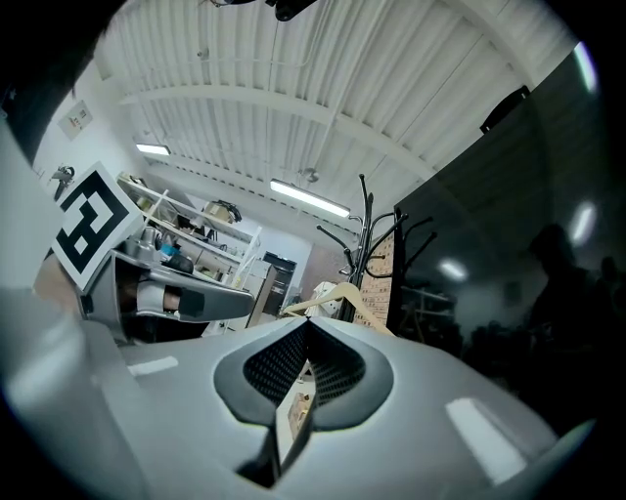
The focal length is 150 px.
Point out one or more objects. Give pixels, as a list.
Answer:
- hanger (337, 293)

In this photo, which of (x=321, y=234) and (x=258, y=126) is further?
(x=321, y=234)

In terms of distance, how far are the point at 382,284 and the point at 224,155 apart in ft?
9.895

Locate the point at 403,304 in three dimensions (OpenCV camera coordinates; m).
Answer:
(0.276, 0.170, 0.383)

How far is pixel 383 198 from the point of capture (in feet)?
6.349

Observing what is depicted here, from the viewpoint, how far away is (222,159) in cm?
211.5

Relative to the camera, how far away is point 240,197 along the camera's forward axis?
2742 mm

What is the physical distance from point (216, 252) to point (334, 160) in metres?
1.942

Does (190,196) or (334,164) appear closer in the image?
(334,164)

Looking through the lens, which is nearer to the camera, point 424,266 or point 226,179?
point 424,266

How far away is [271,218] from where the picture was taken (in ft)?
9.176

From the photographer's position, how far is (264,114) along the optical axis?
1308 mm

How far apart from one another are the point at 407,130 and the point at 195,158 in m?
3.453

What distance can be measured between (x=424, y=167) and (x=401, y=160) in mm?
301

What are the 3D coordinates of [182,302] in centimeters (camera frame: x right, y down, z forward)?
(-9.2, 4.0, 8.3)

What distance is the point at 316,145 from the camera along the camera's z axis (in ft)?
5.087

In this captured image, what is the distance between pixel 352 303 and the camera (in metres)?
0.404

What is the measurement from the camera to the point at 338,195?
2203 millimetres
